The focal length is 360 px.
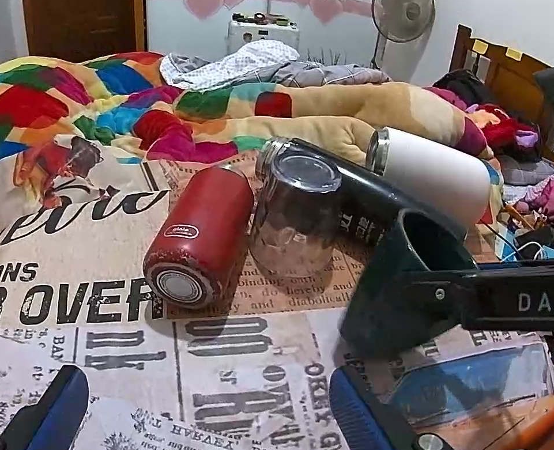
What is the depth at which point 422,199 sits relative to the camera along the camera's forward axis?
350 millimetres

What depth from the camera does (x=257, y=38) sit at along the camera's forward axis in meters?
1.678

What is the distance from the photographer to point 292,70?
32.99 inches

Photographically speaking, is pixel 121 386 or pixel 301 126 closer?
pixel 121 386

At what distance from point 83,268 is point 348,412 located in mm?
258

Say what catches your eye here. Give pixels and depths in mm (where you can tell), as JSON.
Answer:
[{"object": "colourful blanket", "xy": [105, 101], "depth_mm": 783}, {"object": "newspaper-print table cover", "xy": [151, 424], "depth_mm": 180}, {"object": "red flask", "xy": [203, 245], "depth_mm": 226}, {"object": "clear glass", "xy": [298, 216]}]

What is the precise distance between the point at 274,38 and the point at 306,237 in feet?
5.667

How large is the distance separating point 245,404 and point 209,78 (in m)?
0.888

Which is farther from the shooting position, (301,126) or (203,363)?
(301,126)

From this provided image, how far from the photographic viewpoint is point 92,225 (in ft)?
1.023

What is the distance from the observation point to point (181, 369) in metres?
0.213

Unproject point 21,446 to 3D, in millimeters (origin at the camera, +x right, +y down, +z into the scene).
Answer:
(-55, 49, 52)

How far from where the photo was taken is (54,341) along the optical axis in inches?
8.24

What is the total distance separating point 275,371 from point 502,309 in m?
0.156

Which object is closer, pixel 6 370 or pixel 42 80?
pixel 6 370

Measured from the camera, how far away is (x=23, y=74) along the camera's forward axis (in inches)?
24.35

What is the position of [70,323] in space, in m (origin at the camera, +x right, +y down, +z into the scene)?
(-0.153, 0.071, 0.224)

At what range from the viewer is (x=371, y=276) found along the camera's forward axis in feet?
0.668
